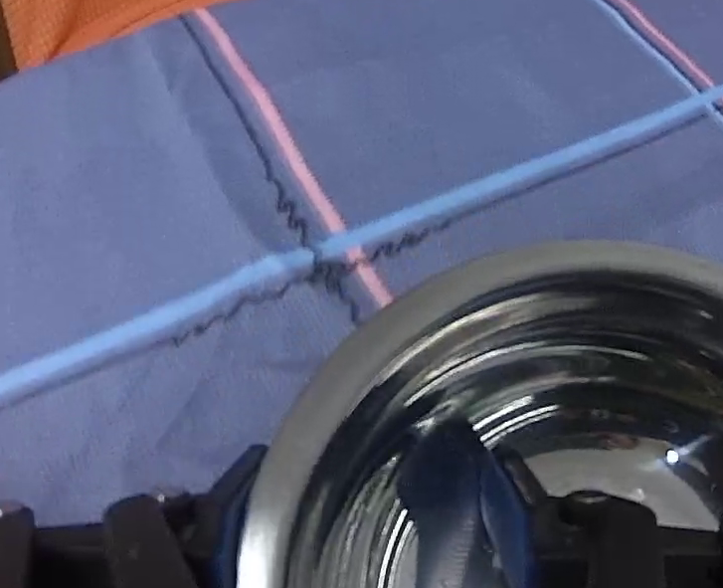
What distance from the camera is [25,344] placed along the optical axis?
0.180 m

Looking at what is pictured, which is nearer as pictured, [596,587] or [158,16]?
[596,587]

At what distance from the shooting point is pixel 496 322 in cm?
13.6

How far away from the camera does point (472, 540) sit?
14.2cm

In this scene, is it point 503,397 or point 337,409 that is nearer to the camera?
point 337,409

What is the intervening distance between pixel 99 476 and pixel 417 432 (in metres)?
0.078

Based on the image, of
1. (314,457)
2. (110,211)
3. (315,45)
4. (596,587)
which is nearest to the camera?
(596,587)

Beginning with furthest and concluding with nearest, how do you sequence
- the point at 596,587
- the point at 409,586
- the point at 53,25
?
the point at 53,25 → the point at 409,586 → the point at 596,587

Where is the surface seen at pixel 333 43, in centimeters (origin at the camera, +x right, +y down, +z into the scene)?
(-1.0, -8.7, 24.9)

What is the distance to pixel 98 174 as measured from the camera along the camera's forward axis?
0.211 m

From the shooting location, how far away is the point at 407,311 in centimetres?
12.8

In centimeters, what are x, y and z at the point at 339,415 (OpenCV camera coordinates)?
(-0.4, 1.9, 11.7)

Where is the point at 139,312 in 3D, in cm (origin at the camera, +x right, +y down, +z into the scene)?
(-5.8, 0.5, 18.7)

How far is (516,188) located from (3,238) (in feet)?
0.502

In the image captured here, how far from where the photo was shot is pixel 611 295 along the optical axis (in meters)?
0.137

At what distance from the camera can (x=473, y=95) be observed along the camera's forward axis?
23.9 centimetres

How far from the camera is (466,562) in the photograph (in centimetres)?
14.1

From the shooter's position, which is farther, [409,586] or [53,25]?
[53,25]

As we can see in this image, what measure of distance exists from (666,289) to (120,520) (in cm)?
10.5

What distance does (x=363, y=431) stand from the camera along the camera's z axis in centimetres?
12.4

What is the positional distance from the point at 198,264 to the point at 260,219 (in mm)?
22

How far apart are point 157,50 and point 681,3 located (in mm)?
218

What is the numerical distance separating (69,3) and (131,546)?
614mm
